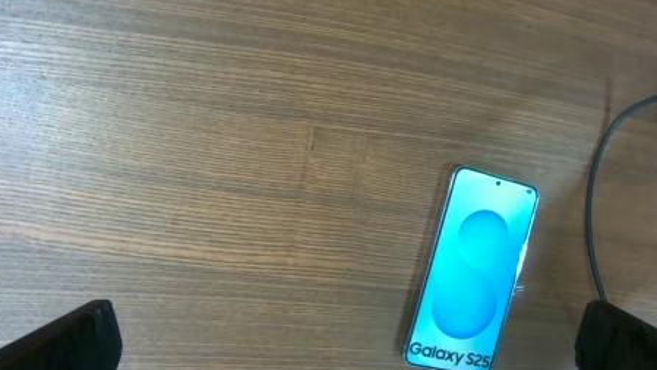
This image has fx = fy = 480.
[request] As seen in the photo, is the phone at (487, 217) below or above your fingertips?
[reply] above
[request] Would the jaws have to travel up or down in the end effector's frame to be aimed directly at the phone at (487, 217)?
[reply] down
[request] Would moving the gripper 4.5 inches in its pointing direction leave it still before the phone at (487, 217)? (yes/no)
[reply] yes
